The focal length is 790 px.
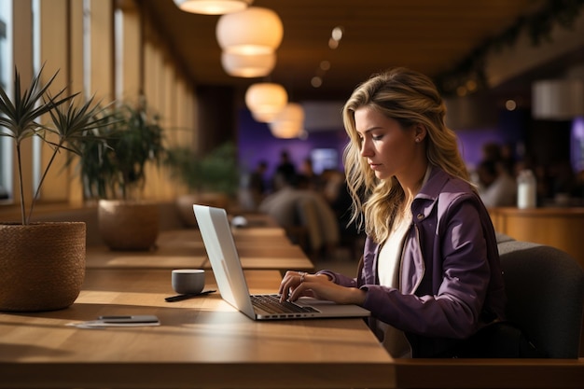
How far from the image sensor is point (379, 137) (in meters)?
2.09

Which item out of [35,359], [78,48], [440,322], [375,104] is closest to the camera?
[35,359]

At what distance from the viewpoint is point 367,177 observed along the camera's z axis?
93.5 inches

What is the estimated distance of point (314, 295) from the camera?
184 cm

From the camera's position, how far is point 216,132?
45.9 ft

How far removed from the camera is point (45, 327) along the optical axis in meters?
1.60

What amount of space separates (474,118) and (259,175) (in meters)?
6.34

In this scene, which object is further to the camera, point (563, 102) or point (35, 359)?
point (563, 102)

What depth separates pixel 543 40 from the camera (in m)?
9.82

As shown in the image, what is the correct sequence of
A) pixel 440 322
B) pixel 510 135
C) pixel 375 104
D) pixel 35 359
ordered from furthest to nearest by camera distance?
pixel 510 135 > pixel 375 104 > pixel 440 322 > pixel 35 359

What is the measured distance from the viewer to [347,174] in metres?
2.54

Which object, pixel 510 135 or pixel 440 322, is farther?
pixel 510 135

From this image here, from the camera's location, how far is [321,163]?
73.0ft

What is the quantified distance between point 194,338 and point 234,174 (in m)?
7.78

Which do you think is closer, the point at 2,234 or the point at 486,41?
the point at 2,234

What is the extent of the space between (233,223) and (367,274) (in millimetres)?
3264

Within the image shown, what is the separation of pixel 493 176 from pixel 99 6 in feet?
16.2

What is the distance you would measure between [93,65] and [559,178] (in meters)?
7.56

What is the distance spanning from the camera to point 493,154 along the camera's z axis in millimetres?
9461

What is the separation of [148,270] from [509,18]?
25.6 feet

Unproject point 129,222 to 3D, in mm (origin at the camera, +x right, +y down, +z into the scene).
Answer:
(-711, 122, 3445)

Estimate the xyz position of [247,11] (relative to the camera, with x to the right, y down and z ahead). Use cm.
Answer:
(-33, -135, 581)

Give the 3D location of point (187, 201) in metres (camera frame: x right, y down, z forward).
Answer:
(-0.84, 0.06, 6.28)
